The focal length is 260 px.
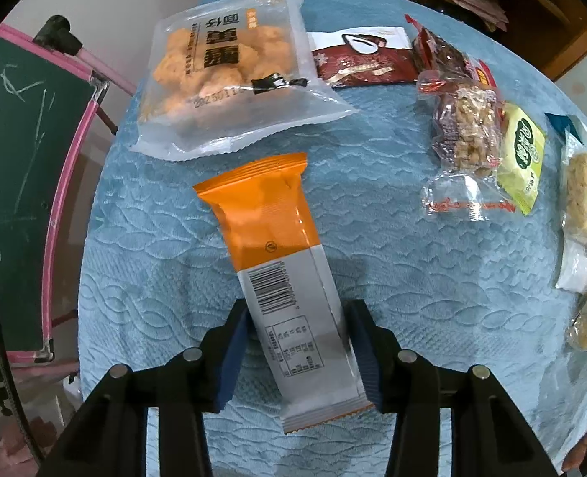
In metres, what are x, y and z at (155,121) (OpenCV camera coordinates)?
(-0.066, -0.056, 0.101)

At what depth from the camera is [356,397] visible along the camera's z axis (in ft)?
0.316

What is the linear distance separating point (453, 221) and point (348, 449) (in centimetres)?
14.1

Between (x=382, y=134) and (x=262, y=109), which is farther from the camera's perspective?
(x=382, y=134)

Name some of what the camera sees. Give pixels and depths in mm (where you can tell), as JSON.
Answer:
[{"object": "peanut bar", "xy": [465, 134], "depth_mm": 101}, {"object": "blue cloth", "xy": [381, 251], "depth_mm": 119}, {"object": "green packet", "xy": [521, 155]}, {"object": "dark red packet", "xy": [360, 62], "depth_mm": 121}, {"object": "orange-and-grey snack packet", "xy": [272, 247], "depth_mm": 102}, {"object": "pink-framed chalkboard", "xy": [17, 167]}]

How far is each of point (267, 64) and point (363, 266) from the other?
0.341ft

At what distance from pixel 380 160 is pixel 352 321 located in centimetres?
8.0

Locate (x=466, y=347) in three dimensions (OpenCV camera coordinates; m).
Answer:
(0.098, 0.062, 0.112)

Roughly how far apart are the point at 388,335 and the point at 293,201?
2.53 inches

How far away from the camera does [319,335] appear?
0.098 meters

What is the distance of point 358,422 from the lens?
11.0 cm

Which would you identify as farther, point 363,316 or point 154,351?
point 154,351

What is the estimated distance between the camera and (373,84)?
0.126m

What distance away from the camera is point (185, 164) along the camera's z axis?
0.127 m

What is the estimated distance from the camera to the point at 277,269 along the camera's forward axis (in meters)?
0.101

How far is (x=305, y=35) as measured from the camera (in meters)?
0.104

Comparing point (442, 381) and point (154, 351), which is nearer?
point (442, 381)

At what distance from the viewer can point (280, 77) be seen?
95mm
